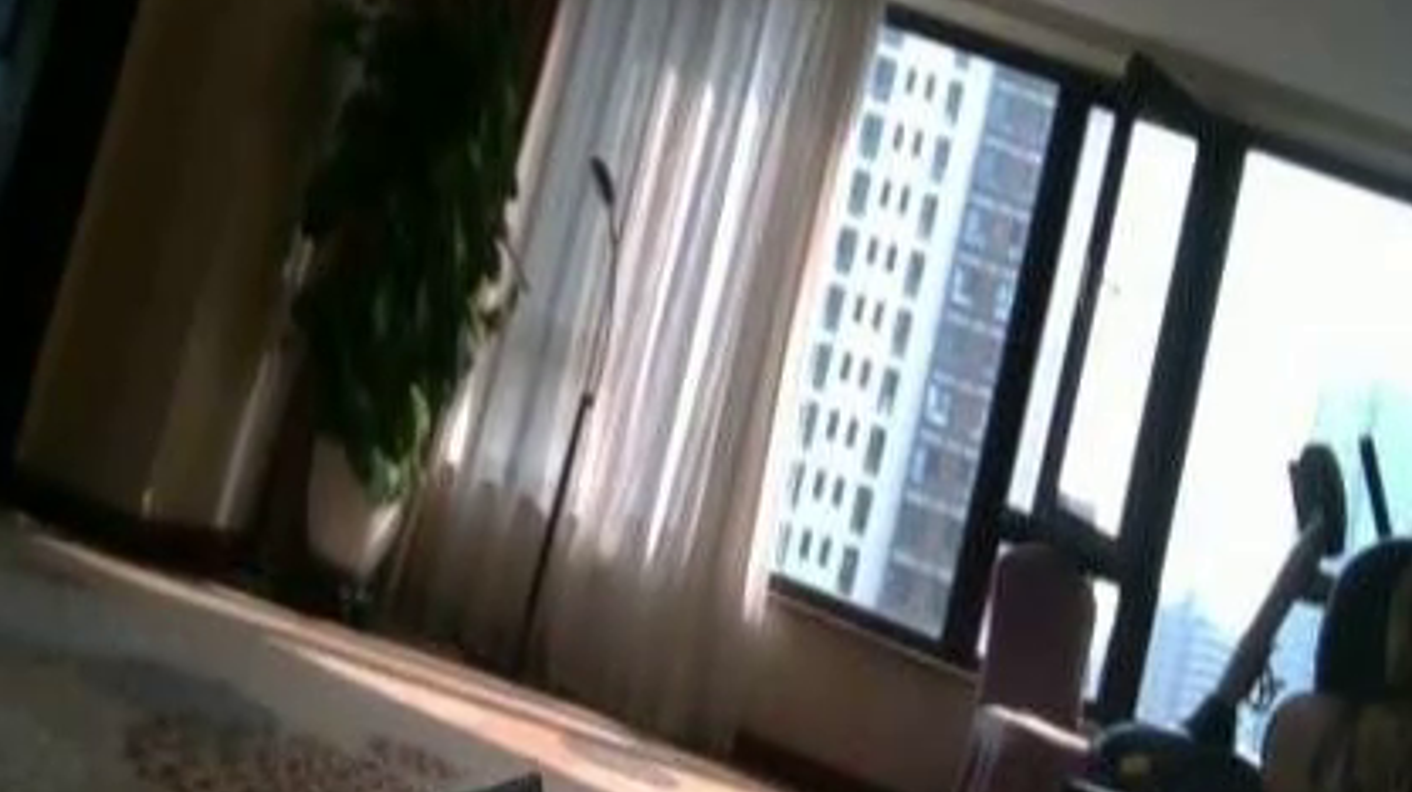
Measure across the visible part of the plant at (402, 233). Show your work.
Physical span: about 60.9 cm
Edges: (301, 225), (504, 242)
Span in pixels = sqrt((504 - 301)^2 + (242 - 225)^2) = 204 px
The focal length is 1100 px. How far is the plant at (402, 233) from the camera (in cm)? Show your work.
Depth = focal length * physical span / span in pixels = 1100 * 60.9 / 204 = 328.4 cm
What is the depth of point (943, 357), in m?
4.193
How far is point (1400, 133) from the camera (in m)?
3.859
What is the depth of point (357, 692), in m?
2.658
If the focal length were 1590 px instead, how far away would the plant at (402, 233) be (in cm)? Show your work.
Depth = focal length * physical span / span in pixels = 1590 * 60.9 / 204 = 474.7 cm
